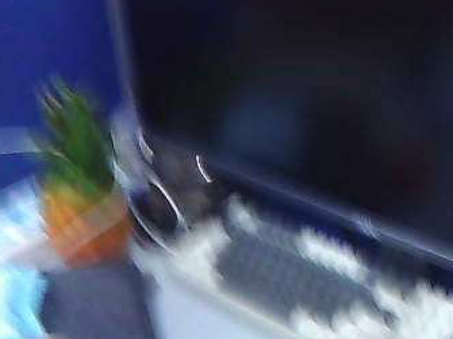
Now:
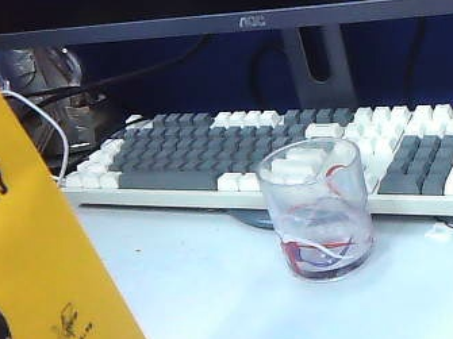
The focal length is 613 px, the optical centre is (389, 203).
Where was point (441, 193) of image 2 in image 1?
out of view
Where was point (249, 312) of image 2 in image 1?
out of view
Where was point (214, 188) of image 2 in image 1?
[293, 329]
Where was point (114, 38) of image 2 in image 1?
[256, 191]
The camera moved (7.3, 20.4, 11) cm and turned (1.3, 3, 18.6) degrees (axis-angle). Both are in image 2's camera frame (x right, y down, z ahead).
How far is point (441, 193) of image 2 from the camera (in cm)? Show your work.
Same point in image 1: out of view, so can't triangulate
Depth ≈ 48.9 cm
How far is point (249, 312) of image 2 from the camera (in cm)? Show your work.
Same point in image 1: out of view, so can't triangulate
Depth ≈ 46.0 cm
